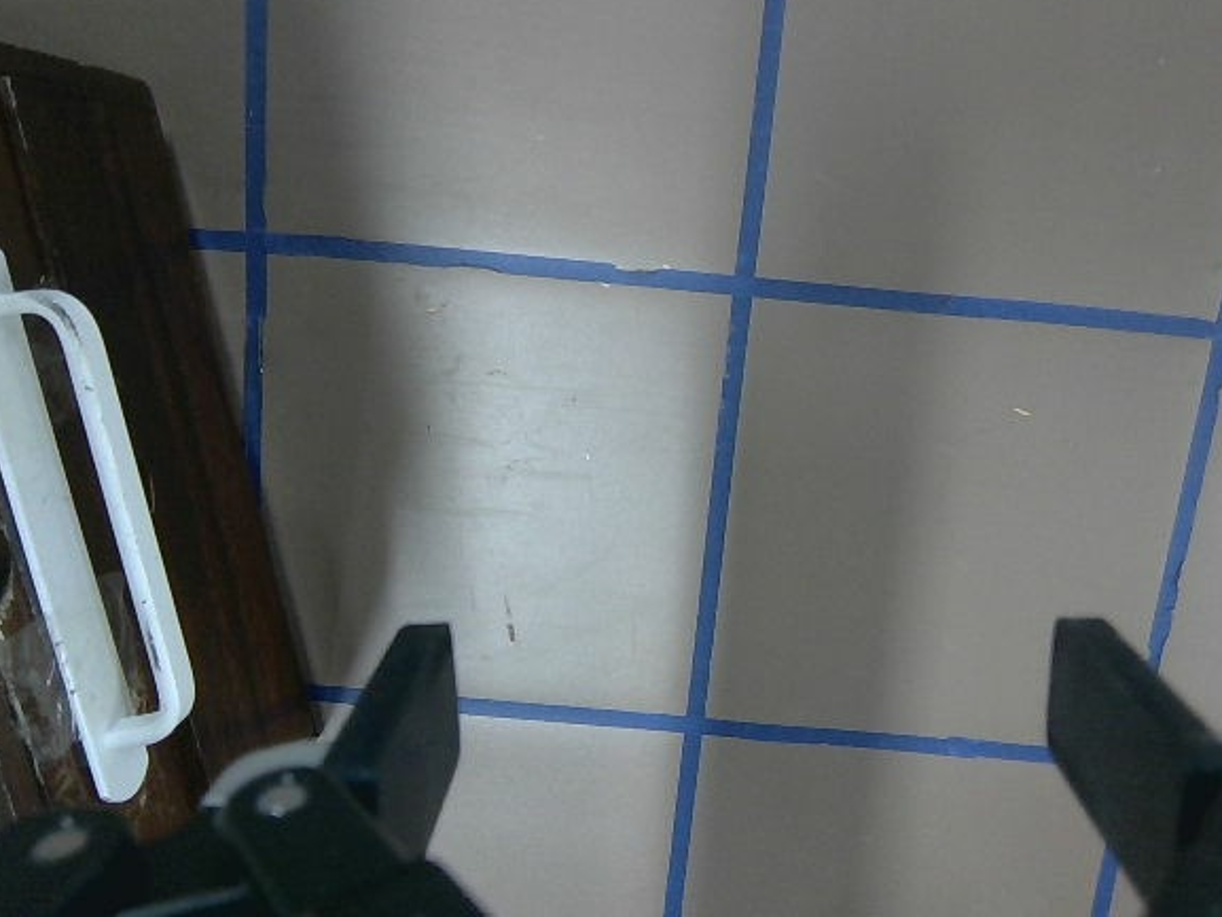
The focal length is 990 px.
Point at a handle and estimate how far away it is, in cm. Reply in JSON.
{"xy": [115, 738], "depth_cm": 34.6}
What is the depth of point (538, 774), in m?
0.534
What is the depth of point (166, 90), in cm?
46.1
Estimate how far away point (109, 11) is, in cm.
45.4
